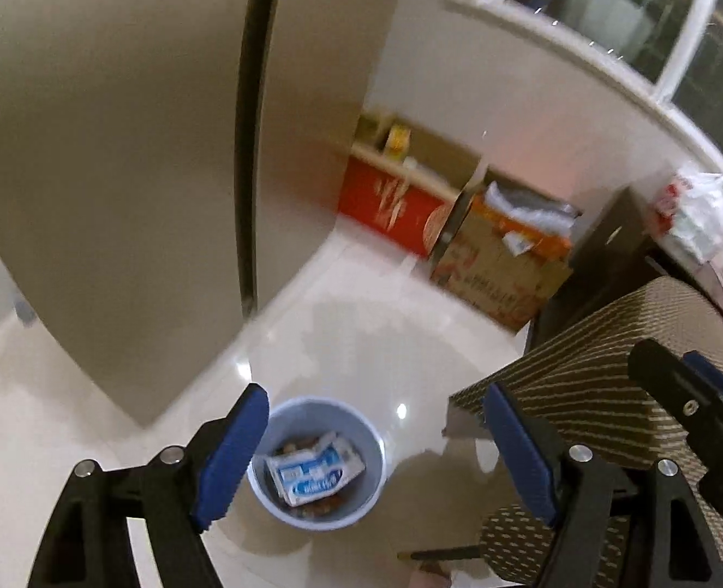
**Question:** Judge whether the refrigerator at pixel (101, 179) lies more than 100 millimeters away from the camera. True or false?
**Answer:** true

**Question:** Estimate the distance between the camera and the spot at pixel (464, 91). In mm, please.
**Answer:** It's about 1015 millimeters away.

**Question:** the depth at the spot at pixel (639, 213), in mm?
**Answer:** It's 705 millimeters away.

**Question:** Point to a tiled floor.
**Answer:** (364, 343)

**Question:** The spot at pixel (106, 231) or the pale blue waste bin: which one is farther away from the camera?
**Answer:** The pale blue waste bin is the farther one.

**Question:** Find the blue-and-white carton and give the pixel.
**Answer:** (315, 470)

